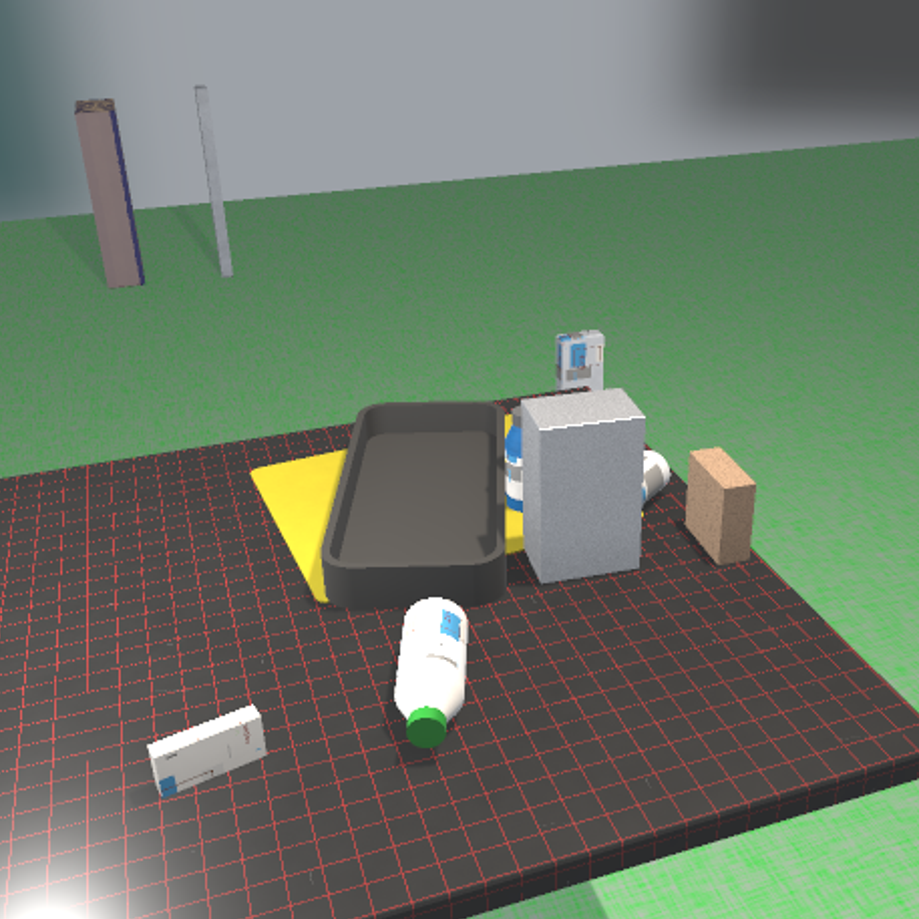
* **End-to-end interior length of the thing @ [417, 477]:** 34.4 centimetres
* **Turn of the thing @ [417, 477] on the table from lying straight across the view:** 88°
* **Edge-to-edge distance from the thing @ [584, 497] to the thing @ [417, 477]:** 1.8 centimetres
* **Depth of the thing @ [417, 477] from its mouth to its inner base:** 3.7 centimetres
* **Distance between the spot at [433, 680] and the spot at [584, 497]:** 25.0 centimetres
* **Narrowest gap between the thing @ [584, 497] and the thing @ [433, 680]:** 11.6 centimetres
